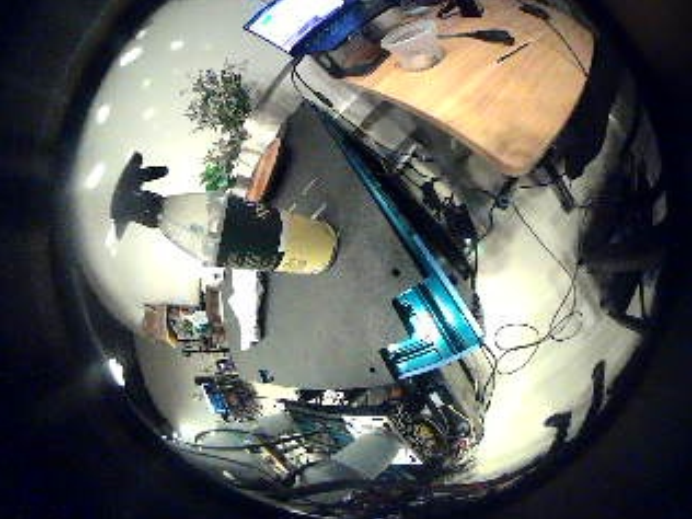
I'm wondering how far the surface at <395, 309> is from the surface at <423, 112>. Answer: ~279 millimetres
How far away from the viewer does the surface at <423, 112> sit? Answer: ~161 millimetres
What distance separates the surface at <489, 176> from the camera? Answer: ~655 millimetres
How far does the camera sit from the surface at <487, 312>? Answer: ~696 millimetres
